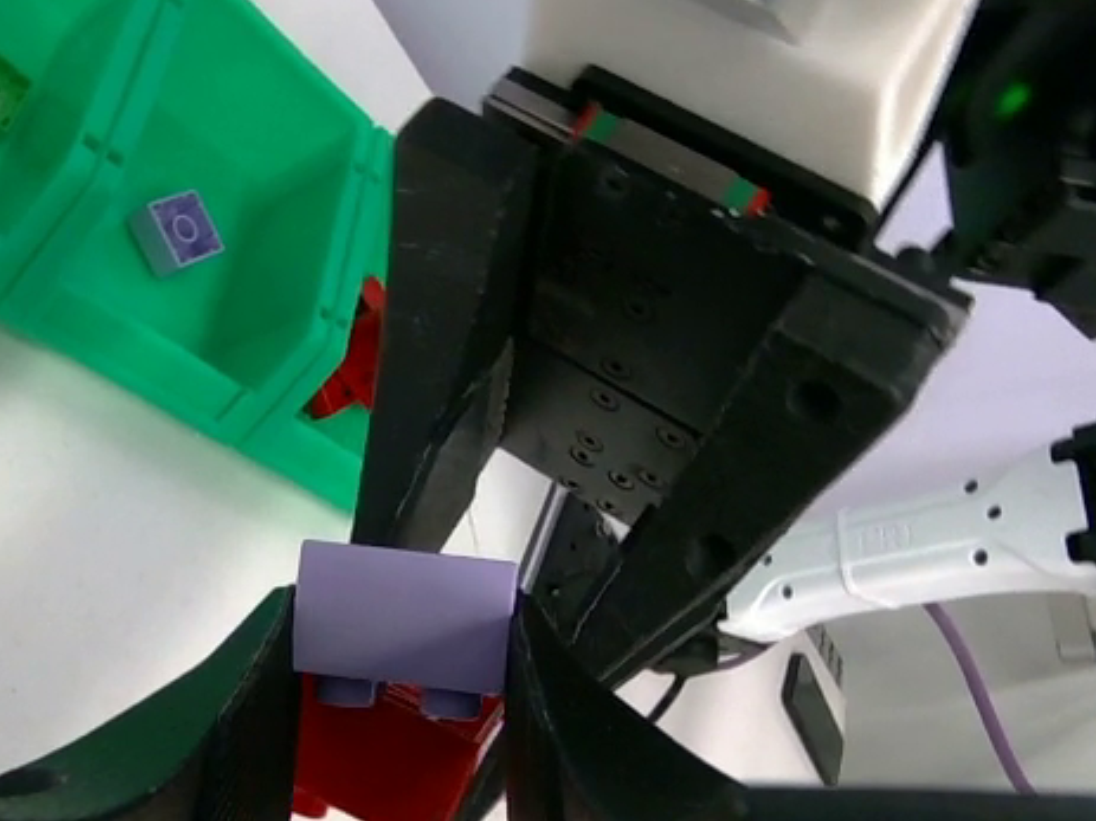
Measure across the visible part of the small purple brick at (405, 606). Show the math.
Actual span ≈ 1.9 cm
Endpoints: (397, 681), (411, 552)
Span in pixels = √((411 − 397)² + (681 − 552)²) = 130 px
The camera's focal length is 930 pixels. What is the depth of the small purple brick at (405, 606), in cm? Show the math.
Depth = focal length × actual span ÷ span in pixels = 930 × 1.9 ÷ 130 = 13.6 cm
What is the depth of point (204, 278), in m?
0.47
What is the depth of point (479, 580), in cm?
13.7
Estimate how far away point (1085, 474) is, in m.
0.41
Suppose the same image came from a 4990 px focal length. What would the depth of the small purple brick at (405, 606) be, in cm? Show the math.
Depth = focal length × actual span ÷ span in pixels = 4990 × 1.9 ÷ 130 = 72.9 cm
